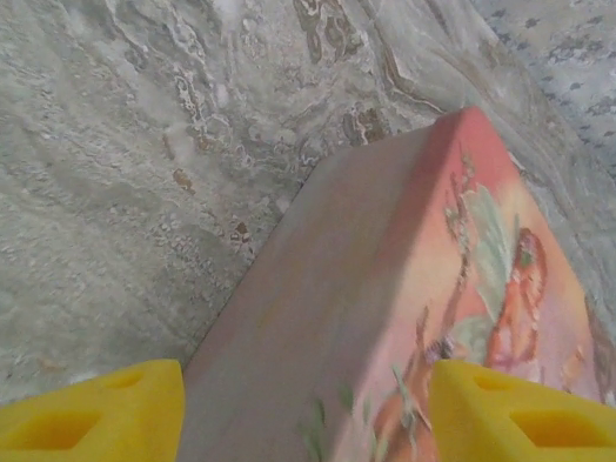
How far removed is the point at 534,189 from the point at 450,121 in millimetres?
298

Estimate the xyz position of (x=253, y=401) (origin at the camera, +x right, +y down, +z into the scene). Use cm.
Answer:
(-1.6, 5.0, 13.8)

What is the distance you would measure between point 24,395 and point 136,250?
57mm

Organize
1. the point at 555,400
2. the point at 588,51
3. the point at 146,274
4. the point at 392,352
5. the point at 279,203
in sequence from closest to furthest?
the point at 555,400, the point at 392,352, the point at 146,274, the point at 279,203, the point at 588,51

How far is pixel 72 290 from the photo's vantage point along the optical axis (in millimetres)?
154

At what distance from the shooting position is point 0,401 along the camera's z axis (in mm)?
138

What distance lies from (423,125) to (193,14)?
176 millimetres

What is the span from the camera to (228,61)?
0.207 meters

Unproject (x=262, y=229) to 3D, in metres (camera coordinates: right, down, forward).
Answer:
(-0.021, -0.001, 0.211)

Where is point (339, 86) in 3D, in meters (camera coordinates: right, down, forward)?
(0.018, -0.082, 0.258)

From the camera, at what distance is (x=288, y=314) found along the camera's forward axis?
15.8 centimetres

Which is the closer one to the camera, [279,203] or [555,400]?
[555,400]

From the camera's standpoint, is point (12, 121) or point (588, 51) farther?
point (588, 51)

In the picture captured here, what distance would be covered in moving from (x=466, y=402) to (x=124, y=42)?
0.560 ft

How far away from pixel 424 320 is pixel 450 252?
0.027 metres

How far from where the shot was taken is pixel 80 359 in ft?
0.505

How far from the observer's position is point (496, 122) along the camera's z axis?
0.394 meters

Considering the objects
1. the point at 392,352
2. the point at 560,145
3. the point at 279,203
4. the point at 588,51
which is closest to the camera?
the point at 392,352

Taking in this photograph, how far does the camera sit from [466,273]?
15.9 cm

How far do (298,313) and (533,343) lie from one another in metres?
0.105

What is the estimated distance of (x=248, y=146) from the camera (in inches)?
8.29

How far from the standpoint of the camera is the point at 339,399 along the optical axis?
0.385ft

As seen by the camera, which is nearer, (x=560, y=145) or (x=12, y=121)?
(x=12, y=121)
